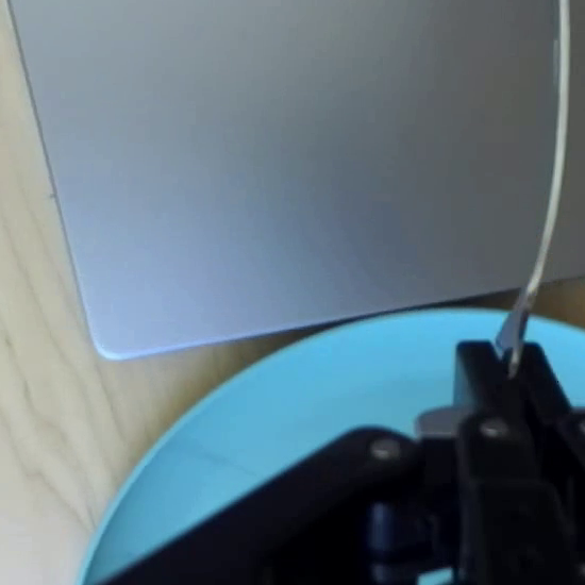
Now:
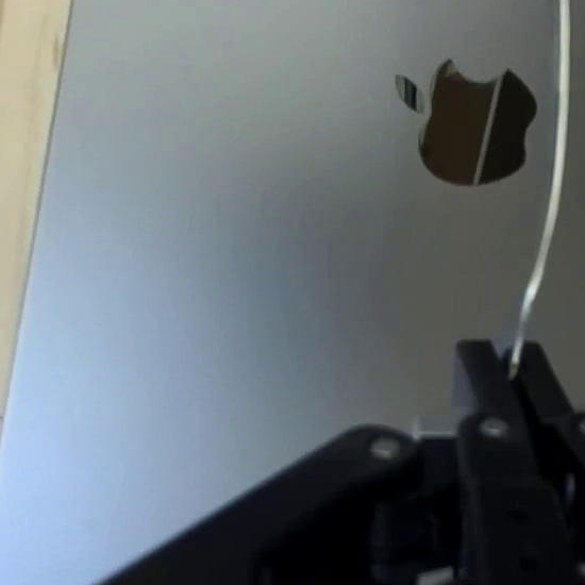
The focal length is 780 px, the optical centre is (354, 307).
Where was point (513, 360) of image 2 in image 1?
on the gripper
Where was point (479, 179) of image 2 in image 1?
out of view
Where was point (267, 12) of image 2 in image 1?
out of view
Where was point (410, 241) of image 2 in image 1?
out of view
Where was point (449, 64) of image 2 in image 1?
out of view
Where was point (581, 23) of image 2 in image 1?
out of view
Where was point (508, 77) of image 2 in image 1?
out of view
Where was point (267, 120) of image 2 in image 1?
out of view
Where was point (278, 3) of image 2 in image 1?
out of view
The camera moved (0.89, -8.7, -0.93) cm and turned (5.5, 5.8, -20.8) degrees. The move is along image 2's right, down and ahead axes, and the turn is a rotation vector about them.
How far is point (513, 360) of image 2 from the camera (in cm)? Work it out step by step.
Match in image 1: it moves with the camera, so can't triangulate
Depth by eye: about 15.8 cm
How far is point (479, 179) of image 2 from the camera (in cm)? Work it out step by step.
Match in image 1: out of view, so can't triangulate
Depth by eye: about 25.1 cm
